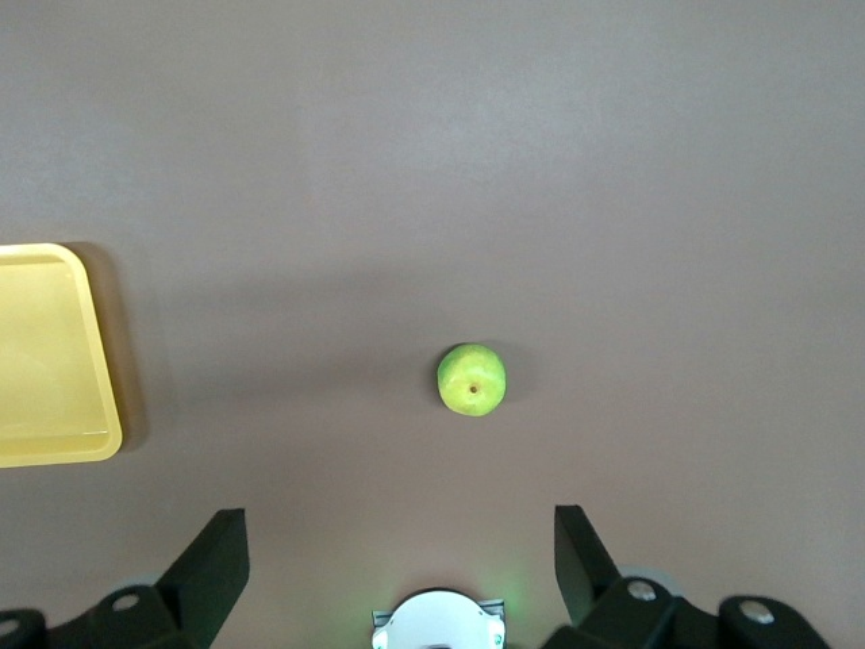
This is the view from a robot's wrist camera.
**Question:** distance gripper fingertips→the green fruit seen at (473, 377)?
**Answer:** 0.425 meters.

